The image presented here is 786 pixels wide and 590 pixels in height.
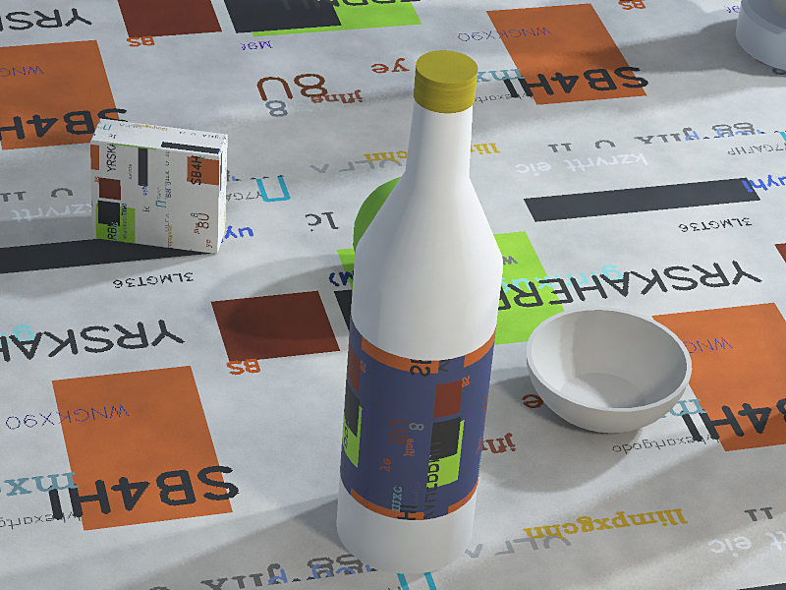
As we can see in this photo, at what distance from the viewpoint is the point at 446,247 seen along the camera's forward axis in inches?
45.46

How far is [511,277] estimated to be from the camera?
4.904ft

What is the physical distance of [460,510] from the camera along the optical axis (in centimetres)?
126.1

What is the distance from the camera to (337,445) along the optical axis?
4.442 ft

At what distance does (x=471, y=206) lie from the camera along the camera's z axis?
1.16 metres

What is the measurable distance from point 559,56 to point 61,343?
488mm

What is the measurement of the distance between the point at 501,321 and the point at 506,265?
0.195 ft

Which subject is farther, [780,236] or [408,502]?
[780,236]

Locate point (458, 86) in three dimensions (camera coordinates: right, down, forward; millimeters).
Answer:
(31, -99, 1111)

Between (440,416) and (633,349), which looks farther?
(633,349)

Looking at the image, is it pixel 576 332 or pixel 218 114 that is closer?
pixel 576 332

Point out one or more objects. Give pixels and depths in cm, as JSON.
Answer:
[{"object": "bowl", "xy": [607, 368], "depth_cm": 141.8}]

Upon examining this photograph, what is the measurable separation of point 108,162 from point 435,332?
0.37 metres

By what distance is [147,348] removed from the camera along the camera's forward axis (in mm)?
1414

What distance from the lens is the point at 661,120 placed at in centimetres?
165.5

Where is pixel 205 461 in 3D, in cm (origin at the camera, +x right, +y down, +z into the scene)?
(-10.7, 9.5, 133.6)

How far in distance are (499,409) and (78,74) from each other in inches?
17.69

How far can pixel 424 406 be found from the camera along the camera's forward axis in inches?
47.28
